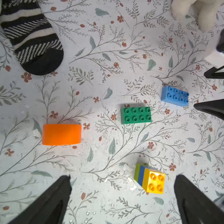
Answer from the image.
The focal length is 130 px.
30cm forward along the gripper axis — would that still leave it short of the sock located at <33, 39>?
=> No
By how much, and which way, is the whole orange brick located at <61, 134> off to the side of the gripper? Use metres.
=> Left: 0.103m
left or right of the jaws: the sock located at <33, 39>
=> Left
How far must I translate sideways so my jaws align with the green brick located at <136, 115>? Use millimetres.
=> Right: 21mm
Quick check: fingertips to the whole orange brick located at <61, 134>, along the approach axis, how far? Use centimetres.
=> 10.3cm
